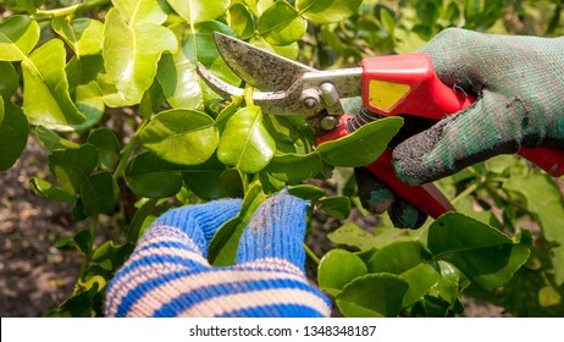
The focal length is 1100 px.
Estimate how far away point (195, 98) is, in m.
0.640
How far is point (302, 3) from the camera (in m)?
0.666
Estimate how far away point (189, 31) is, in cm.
65.4
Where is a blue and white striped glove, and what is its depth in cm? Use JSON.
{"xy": [220, 288], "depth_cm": 55.1}
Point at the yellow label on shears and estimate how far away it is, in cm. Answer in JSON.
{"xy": [386, 93], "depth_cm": 63.7}
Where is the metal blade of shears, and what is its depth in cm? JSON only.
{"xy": [259, 65], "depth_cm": 64.5}
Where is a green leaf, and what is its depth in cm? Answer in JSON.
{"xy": [477, 249], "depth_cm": 63.4}
